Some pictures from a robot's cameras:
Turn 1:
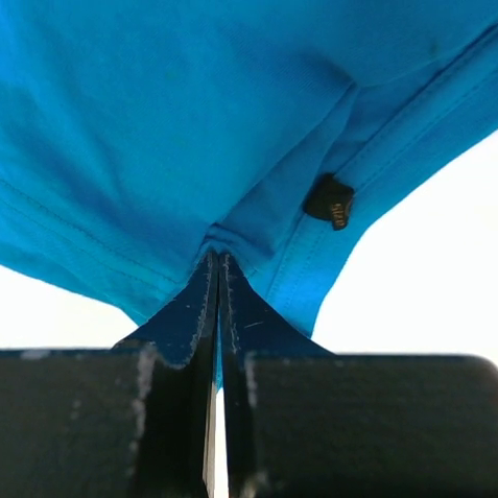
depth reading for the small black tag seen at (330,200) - 12.8 centimetres
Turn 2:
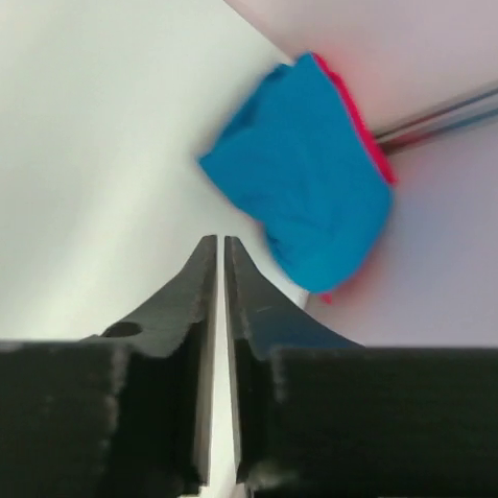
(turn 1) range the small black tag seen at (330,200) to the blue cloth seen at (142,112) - 6.3 centimetres
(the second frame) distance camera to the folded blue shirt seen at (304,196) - 46.1 centimetres
